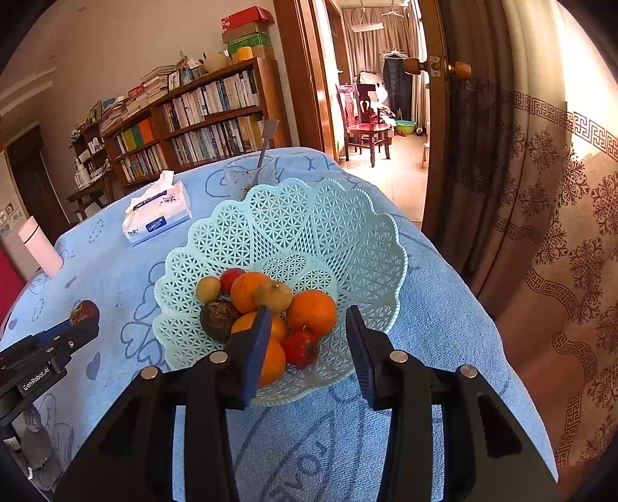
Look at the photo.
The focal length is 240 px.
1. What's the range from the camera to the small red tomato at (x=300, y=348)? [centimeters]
About 14.8 cm.
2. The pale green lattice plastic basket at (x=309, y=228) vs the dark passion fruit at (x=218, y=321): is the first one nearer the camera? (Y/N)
N
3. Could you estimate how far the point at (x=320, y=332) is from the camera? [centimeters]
About 16.4 cm from the camera.
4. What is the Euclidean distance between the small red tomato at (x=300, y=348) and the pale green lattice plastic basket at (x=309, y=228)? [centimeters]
13.6 cm
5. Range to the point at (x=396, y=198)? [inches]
Maybe 73.7 in.
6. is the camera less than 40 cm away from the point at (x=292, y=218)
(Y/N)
Y
